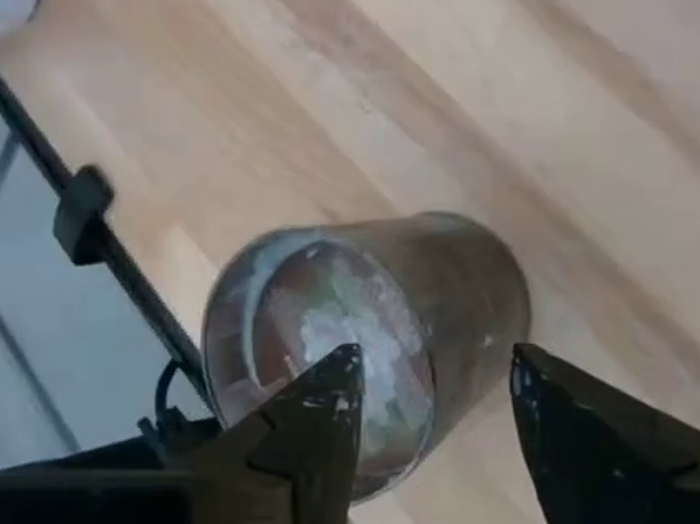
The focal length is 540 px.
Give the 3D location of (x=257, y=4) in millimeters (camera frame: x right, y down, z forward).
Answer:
(-41, -116, 244)

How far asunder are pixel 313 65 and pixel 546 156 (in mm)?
107

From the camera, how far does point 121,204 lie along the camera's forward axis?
313 mm

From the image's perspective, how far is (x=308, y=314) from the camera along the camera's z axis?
0.158 meters

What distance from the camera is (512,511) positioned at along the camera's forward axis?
21.0cm

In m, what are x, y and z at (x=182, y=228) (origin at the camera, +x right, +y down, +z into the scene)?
(-0.088, -0.017, 0.289)

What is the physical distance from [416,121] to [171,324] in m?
0.182

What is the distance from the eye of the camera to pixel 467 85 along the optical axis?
19.8 centimetres

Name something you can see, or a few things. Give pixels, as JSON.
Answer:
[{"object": "silver candle tin", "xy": [364, 344]}]

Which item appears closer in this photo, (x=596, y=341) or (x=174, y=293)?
(x=596, y=341)

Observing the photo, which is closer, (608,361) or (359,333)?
(359,333)

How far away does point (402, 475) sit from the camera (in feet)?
0.435

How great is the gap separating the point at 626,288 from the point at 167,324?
237 mm

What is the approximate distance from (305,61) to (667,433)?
0.690 feet

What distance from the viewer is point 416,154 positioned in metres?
0.212

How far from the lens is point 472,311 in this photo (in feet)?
0.493

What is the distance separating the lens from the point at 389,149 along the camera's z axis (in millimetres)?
218
